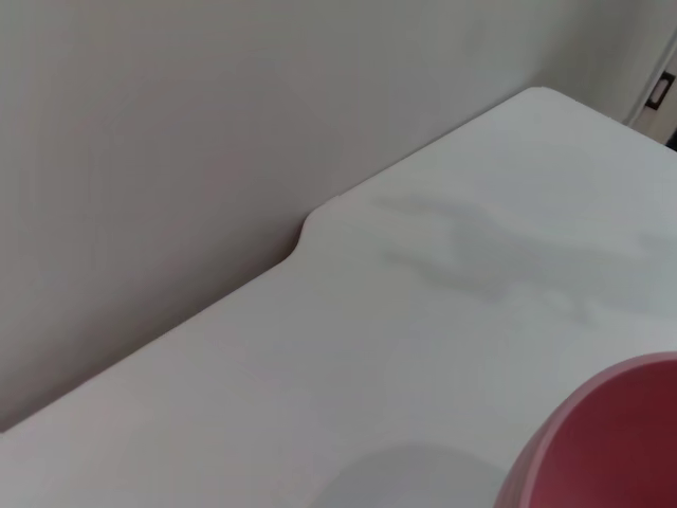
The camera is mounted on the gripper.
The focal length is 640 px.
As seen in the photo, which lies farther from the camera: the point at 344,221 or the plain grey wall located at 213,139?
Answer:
Farther: the point at 344,221
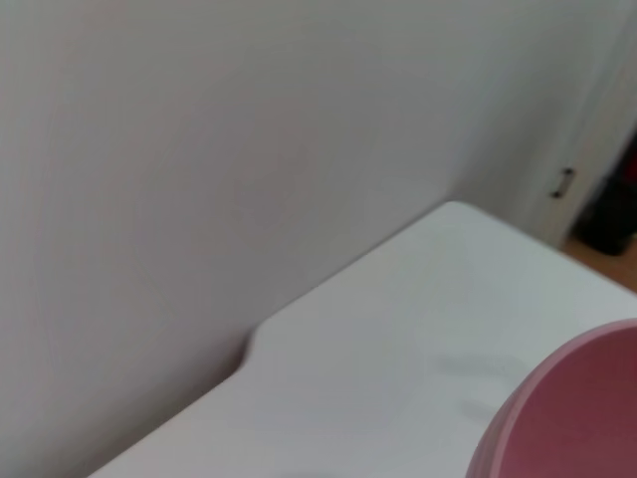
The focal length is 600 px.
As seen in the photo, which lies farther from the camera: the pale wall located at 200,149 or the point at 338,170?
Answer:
Farther: the point at 338,170
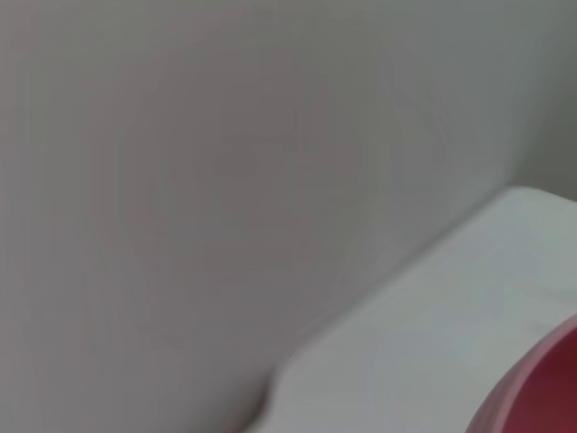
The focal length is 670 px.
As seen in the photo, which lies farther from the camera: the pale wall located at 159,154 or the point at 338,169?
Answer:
Farther: the point at 338,169
